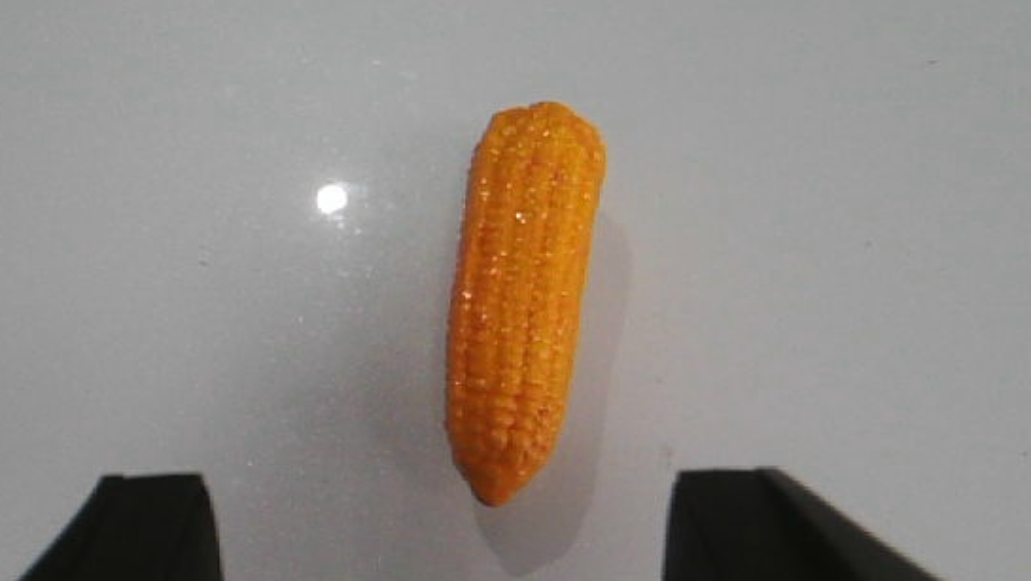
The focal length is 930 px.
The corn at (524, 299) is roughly 42 millimeters across.
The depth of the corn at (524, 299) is 289 millimeters.
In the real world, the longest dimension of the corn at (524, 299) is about 135 millimeters.
